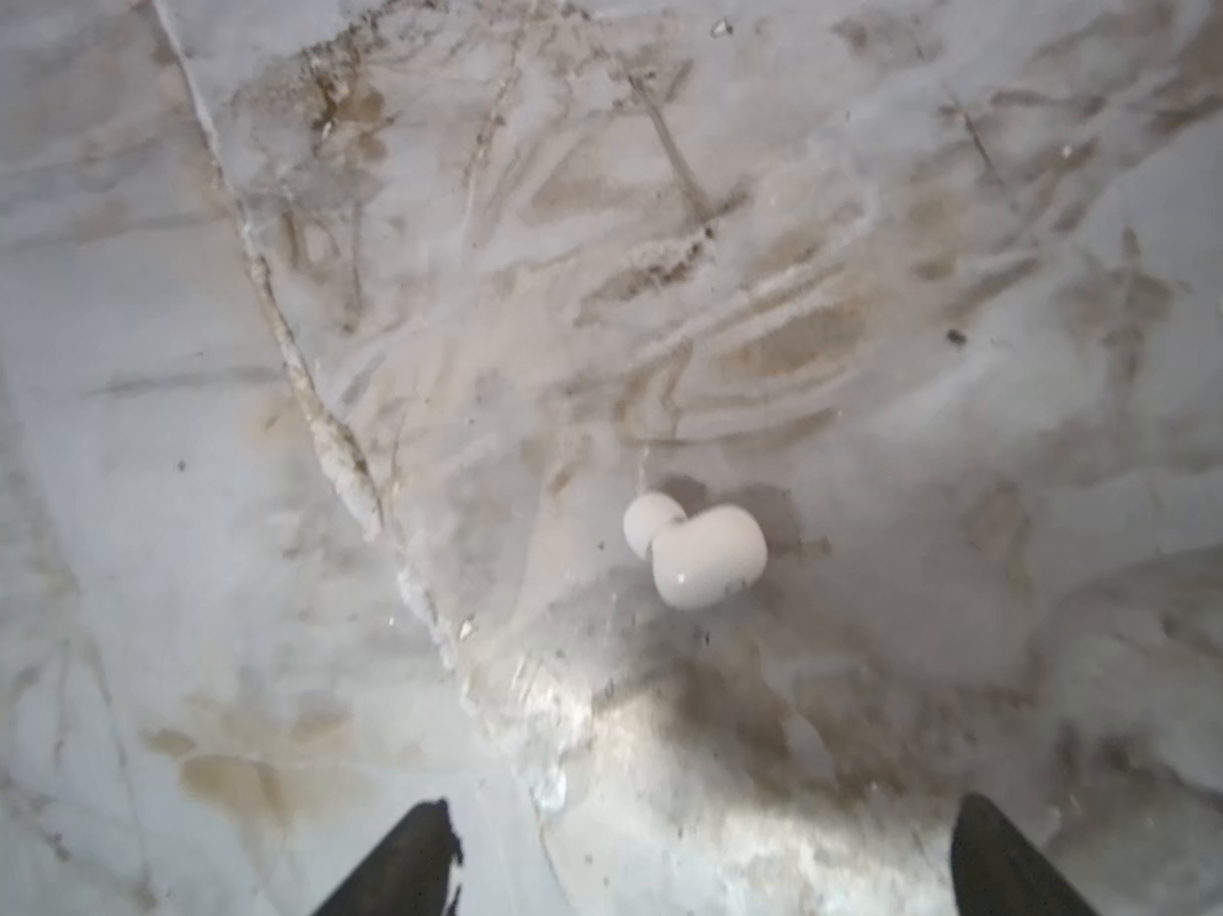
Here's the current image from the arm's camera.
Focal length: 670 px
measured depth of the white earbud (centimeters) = 12.1
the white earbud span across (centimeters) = 1.9
